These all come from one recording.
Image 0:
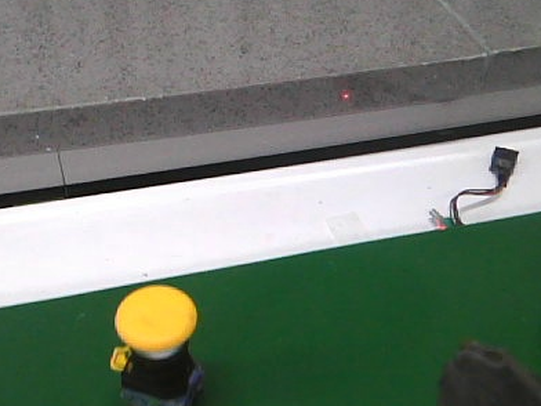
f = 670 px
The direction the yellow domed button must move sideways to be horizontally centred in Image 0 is right.
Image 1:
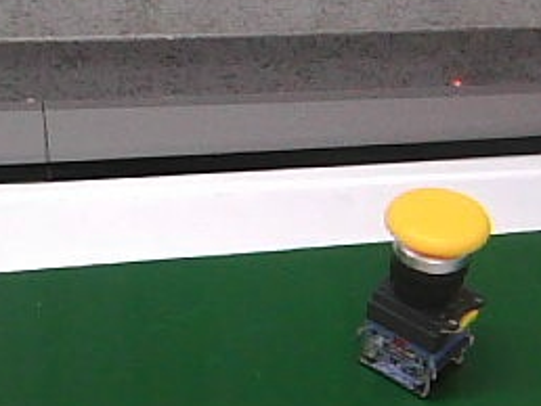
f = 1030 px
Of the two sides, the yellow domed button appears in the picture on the right.
